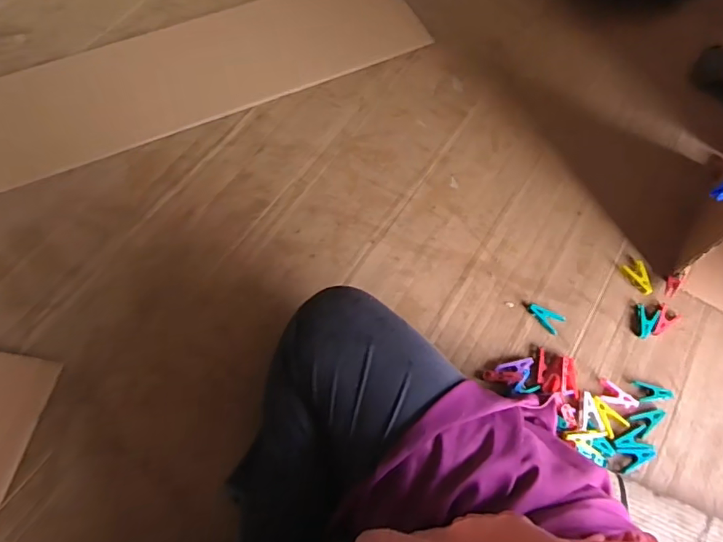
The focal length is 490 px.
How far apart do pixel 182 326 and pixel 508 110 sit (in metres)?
0.660

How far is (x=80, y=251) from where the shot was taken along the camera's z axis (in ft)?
2.477

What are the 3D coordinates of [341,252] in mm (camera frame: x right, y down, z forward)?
(-31, -29, 765)

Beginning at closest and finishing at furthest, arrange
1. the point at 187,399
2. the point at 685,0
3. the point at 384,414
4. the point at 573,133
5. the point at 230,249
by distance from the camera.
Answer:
the point at 384,414
the point at 187,399
the point at 230,249
the point at 573,133
the point at 685,0

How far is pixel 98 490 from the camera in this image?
1.982ft

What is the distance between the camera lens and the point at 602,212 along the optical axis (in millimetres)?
802

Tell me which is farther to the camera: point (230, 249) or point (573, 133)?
point (573, 133)

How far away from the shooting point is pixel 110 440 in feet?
2.073

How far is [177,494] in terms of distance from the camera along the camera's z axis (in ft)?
2.035

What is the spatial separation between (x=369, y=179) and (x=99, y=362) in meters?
0.488

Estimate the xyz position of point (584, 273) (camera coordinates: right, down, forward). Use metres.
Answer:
(0.340, 0.003, 0.755)

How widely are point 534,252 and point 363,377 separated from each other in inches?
15.29

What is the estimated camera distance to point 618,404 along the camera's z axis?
667 mm

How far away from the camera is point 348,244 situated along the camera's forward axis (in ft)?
2.531

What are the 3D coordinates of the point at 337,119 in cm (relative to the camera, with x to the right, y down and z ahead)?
(-4.3, -26.8, 87.5)

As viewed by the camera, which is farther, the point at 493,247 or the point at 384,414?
the point at 493,247

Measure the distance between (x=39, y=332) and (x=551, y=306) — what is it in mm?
726

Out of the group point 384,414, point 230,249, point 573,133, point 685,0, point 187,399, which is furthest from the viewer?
point 685,0

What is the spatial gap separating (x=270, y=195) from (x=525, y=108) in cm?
48.0

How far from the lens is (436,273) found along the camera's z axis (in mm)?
743

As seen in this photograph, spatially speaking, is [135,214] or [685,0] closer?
[135,214]

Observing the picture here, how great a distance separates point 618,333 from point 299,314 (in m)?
0.467

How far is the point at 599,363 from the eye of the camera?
691mm
